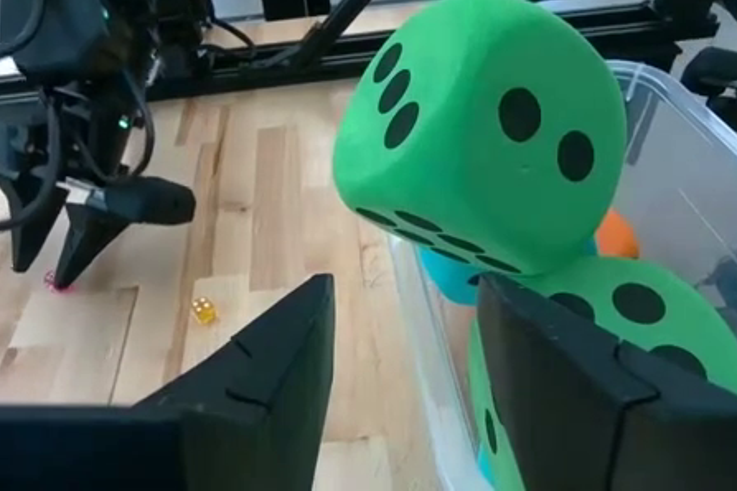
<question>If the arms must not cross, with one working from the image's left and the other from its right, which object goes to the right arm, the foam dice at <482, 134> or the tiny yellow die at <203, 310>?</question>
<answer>The foam dice</answer>
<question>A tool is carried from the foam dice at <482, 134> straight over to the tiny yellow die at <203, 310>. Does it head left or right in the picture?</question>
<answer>Left</answer>
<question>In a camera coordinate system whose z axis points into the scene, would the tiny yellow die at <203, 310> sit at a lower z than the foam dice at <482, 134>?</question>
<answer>No</answer>
